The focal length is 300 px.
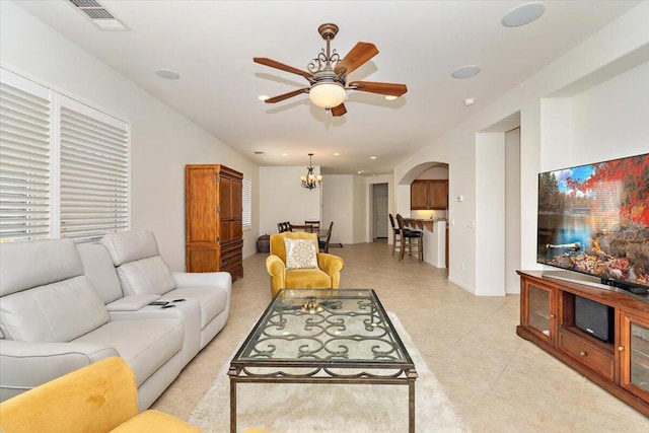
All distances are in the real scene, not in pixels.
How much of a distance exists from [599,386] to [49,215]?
4.36 m

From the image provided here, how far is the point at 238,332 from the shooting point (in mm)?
3105

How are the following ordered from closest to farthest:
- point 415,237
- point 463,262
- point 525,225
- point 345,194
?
point 525,225 < point 463,262 < point 415,237 < point 345,194

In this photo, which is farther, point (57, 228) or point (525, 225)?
point (525, 225)

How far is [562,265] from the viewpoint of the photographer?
2646 millimetres

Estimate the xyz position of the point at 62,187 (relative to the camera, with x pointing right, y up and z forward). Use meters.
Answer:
(-2.23, 0.25, 2.58)

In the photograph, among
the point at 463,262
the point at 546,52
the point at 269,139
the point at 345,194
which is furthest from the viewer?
the point at 345,194

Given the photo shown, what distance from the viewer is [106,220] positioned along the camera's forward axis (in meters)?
3.09

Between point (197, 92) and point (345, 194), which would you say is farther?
point (345, 194)

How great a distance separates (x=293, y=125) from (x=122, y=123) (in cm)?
243

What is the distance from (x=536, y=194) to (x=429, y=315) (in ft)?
5.88

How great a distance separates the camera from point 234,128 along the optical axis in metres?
5.19

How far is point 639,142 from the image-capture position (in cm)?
236

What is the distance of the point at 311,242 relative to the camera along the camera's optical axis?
168 inches

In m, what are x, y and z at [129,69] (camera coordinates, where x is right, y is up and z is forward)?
(-1.98, 1.49, 3.08)

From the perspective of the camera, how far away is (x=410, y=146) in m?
6.61

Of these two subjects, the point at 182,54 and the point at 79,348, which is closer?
the point at 79,348

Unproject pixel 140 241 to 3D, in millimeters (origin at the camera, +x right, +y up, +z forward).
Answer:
(-1794, -247, 2957)

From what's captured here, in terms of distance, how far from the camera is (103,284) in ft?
7.88

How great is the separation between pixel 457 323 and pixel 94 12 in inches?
169

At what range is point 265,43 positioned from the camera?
2576mm

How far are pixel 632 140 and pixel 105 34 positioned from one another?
14.2 ft

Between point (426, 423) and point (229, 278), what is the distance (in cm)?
226
